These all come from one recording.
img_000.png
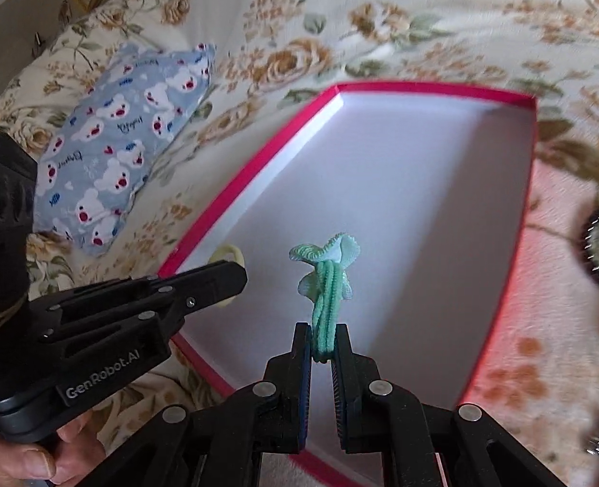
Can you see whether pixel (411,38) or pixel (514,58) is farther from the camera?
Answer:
Pixel (411,38).
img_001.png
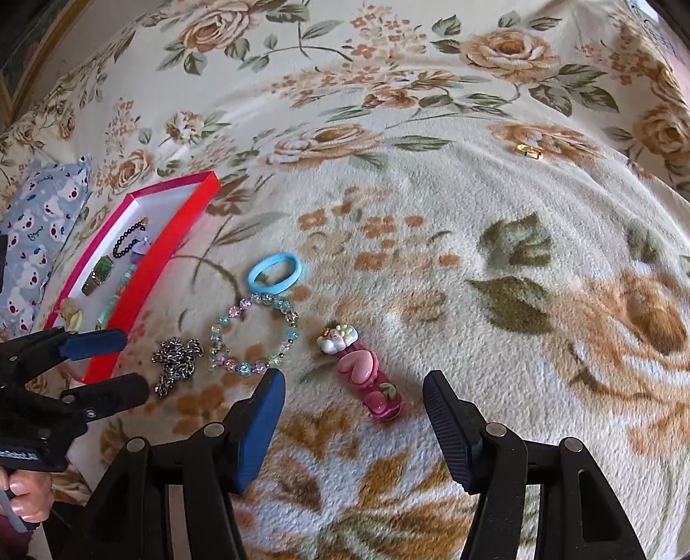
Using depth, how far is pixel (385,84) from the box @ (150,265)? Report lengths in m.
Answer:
Approx. 0.449 m.
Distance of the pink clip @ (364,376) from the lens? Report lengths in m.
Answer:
Approx. 0.124 m.
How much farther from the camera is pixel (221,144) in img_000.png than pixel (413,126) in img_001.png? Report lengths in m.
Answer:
0.138 m.
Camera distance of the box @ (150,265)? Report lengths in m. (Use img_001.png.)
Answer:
Approx. 0.240 m.
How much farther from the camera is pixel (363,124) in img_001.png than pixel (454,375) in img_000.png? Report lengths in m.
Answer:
0.222 m.
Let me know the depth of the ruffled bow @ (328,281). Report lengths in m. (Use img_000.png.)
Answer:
Approx. 0.114 m.
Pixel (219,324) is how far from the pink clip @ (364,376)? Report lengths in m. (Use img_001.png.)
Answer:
Approx. 0.115 m.
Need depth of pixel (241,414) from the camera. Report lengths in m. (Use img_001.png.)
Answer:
Approx. 0.083 m.
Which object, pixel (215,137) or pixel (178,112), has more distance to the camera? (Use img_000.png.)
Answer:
Pixel (178,112).
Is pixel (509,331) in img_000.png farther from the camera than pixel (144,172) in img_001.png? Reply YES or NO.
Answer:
NO.
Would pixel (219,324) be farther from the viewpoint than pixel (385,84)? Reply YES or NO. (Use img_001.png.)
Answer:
NO.
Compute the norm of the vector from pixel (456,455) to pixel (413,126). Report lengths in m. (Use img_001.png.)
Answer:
Approx. 0.338 m.
